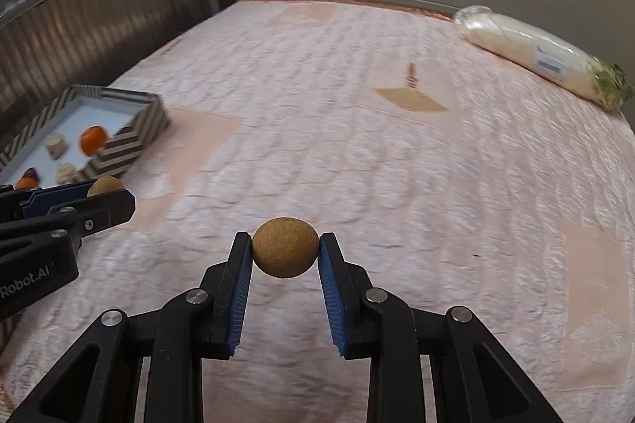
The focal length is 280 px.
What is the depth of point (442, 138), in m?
0.21
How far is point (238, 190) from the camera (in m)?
0.20
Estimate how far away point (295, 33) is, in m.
0.40
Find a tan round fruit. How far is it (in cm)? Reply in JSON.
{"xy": [286, 243], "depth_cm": 11.0}
